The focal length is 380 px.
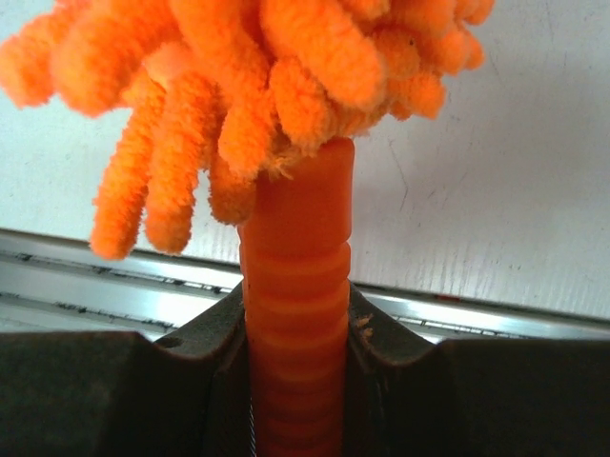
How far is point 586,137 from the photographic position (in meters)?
0.182

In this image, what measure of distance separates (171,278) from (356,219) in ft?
0.394

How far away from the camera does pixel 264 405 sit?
89 mm

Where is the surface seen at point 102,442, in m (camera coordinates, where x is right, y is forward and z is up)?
(-0.016, 0.030, -0.017)

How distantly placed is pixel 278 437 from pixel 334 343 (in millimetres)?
29

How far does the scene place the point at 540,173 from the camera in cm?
18.8

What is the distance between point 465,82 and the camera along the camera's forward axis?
0.188 meters

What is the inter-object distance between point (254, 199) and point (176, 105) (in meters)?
0.021

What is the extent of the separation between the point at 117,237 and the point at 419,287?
17.6 centimetres

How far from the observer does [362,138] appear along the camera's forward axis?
0.658ft

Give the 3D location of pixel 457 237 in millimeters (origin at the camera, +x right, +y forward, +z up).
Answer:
(81, 200, -3)

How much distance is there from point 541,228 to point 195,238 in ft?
0.623

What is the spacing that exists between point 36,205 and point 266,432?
0.761 ft

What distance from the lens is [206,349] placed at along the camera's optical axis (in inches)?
2.70

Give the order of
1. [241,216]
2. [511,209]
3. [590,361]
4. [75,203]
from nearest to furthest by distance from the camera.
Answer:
[590,361] → [241,216] → [511,209] → [75,203]

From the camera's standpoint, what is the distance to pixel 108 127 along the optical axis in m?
0.225

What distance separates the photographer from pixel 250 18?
6.0 cm

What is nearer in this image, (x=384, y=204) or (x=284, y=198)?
(x=284, y=198)

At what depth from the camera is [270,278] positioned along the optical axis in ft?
0.259

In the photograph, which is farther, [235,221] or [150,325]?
[150,325]

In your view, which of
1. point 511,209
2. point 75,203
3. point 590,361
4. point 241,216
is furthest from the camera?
point 75,203

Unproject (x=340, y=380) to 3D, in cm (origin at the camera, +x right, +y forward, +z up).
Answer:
(0.9, 8.8, -3.5)

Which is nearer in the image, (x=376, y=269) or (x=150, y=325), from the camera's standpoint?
(x=376, y=269)
